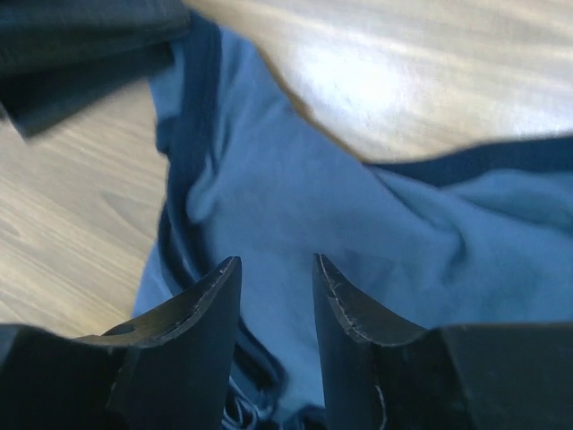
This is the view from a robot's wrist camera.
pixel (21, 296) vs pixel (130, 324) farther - Pixel (21, 296).
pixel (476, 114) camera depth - 141 mm.
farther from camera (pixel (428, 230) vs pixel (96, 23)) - Pixel (428, 230).
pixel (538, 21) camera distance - 127 mm.
